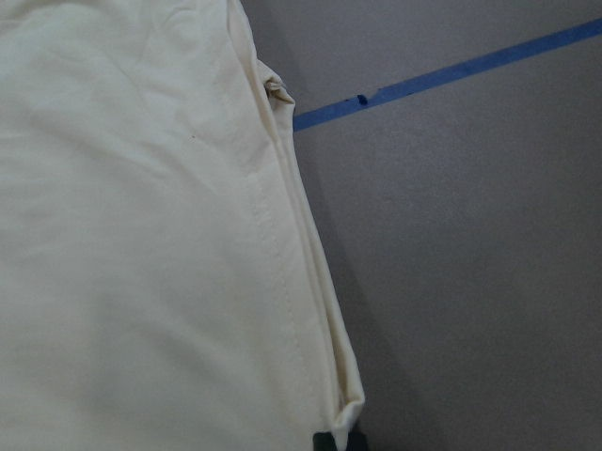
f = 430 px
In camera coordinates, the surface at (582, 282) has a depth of 7 in.
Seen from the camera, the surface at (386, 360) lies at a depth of 7 in.
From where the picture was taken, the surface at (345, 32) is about 10 in away.
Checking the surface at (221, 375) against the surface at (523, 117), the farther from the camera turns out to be the surface at (523, 117).
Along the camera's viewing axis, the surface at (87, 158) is 9 in out.
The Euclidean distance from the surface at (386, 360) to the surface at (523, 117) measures 5 in.
